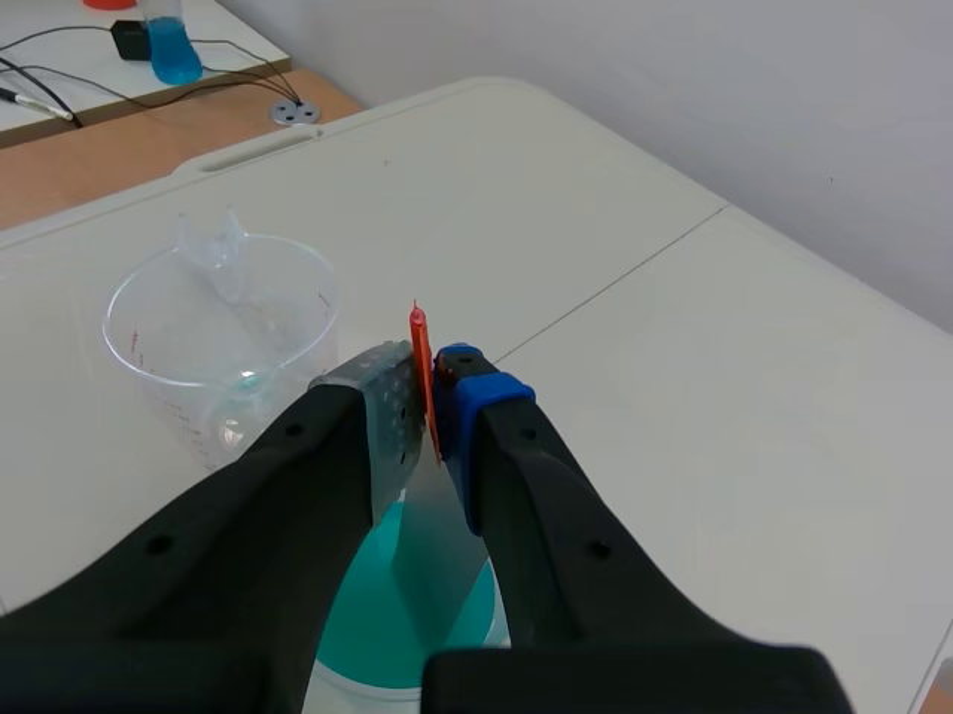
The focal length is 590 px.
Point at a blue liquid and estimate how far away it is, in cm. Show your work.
Location: (176, 66)
Opposite edges: (153, 54), (191, 47)
Span in pixels = √((191 − 153)² + (54 − 47)²) = 39 px
Actual span ≈ 5.6 cm
Distance = focal length × actual span / span in pixels = 590 × 5.6 / 39 = 84.7 cm
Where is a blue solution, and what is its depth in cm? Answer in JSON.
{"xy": [373, 646], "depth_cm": 21.9}
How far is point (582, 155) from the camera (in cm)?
50.9
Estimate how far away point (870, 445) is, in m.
0.347
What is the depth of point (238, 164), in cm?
43.8
